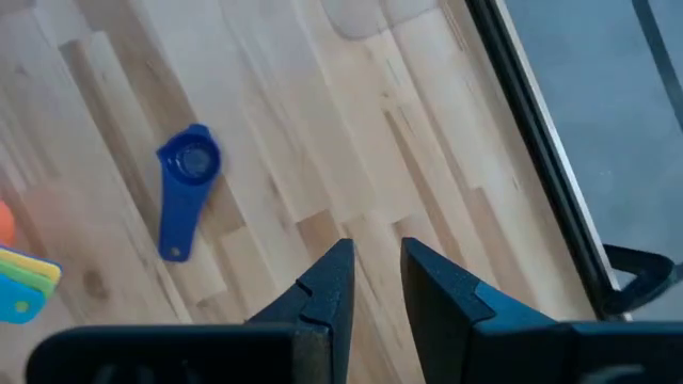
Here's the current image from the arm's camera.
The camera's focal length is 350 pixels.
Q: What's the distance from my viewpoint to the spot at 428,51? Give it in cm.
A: 38 cm
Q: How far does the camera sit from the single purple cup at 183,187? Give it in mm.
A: 323 mm
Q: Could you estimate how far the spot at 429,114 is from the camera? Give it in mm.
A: 382 mm
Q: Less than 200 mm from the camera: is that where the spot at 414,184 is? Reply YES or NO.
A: NO
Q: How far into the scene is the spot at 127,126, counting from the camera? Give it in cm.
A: 34 cm
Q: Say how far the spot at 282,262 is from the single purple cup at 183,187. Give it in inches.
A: 5 in
